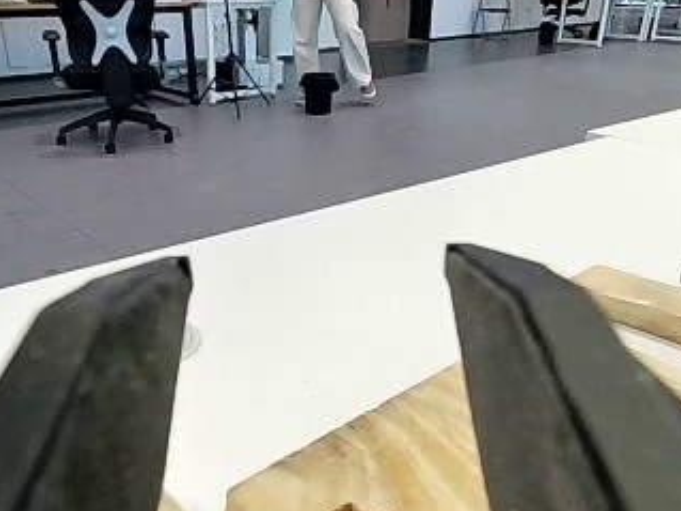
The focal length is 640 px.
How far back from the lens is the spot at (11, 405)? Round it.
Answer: Around 6 cm
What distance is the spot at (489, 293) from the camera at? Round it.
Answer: Around 8 cm
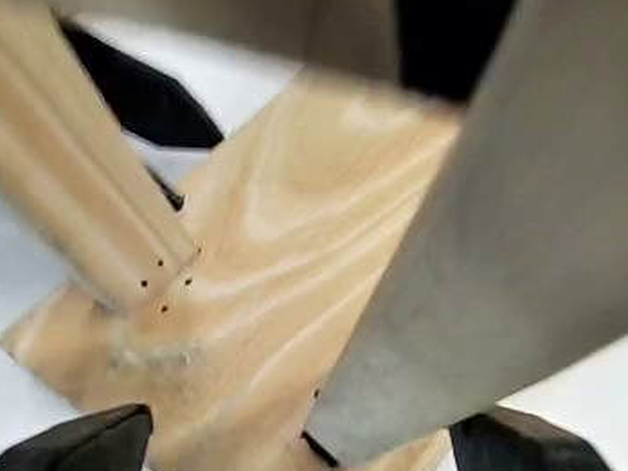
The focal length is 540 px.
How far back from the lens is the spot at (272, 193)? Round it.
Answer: Around 20 cm
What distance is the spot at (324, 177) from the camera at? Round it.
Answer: Around 20 cm
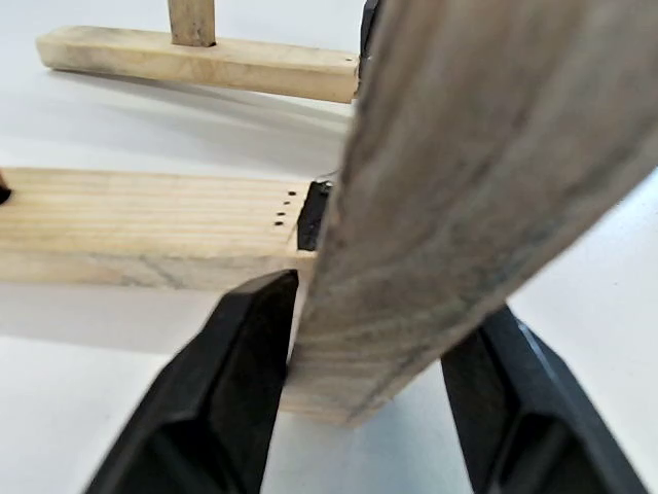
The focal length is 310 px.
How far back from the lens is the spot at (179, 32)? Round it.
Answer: Around 22 cm
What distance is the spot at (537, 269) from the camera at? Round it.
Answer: Around 6 cm
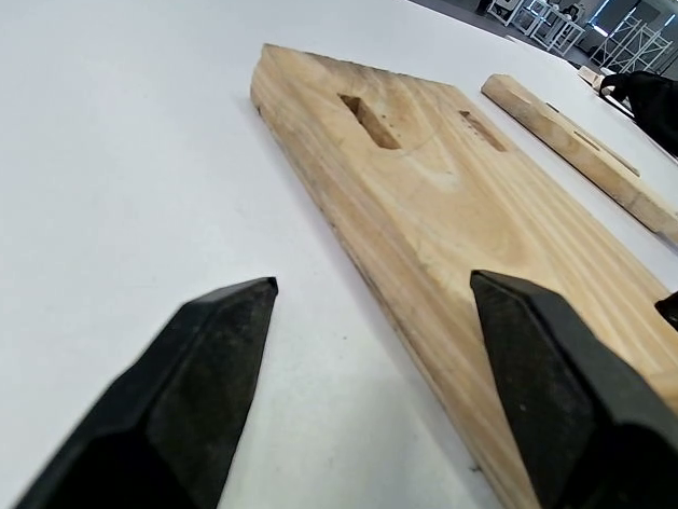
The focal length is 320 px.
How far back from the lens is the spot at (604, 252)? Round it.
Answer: Around 16 cm
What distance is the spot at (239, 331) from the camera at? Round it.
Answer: Around 8 cm
